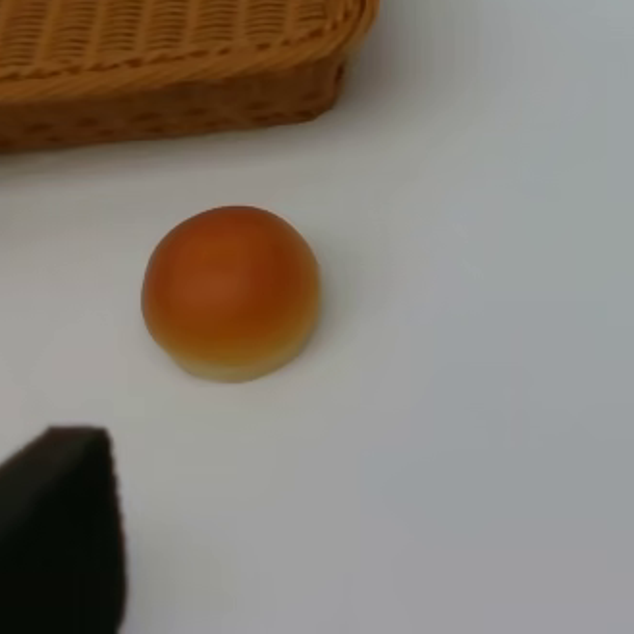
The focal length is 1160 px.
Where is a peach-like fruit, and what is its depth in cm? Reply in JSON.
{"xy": [230, 291], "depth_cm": 42.2}
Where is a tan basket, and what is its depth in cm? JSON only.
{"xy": [97, 20], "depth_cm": 59.1}
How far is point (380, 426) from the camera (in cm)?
42.9
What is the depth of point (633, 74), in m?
0.55
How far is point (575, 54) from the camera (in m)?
0.56
